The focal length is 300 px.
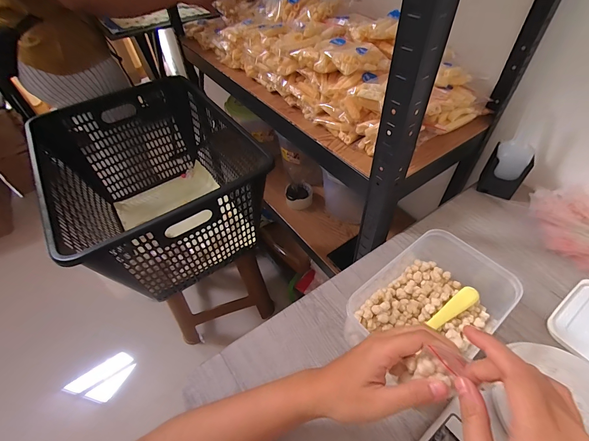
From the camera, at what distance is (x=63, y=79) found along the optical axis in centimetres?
98.4

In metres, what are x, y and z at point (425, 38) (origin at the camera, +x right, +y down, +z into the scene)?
(0.135, -0.188, 0.307)

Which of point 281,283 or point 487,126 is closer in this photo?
point 487,126

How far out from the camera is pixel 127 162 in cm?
101.7

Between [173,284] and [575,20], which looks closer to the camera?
[575,20]

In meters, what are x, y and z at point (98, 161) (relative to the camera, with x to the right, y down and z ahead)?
(-0.629, -0.188, 0.957)

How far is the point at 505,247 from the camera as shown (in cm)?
49.9

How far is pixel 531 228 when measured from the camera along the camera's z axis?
1.698 ft

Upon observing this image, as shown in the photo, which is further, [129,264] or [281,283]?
[281,283]

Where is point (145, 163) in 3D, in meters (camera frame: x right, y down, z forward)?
(-0.529, -0.203, 1.054)

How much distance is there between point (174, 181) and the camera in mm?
1118

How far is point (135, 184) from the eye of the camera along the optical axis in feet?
3.502

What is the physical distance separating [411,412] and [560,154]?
1.692 feet

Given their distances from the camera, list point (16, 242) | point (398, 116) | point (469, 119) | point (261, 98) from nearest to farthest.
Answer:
point (398, 116) < point (469, 119) < point (261, 98) < point (16, 242)

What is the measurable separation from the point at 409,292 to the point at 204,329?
96.2cm

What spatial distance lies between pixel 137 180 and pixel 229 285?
2.096 feet

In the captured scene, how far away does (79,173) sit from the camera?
92.8cm

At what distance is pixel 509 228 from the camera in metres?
0.522

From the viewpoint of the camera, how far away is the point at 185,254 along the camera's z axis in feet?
2.174

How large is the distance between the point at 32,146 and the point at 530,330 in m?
1.114

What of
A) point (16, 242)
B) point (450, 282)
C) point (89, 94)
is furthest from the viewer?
point (16, 242)

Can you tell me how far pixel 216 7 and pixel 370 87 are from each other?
0.841 meters

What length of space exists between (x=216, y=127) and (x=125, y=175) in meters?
0.354
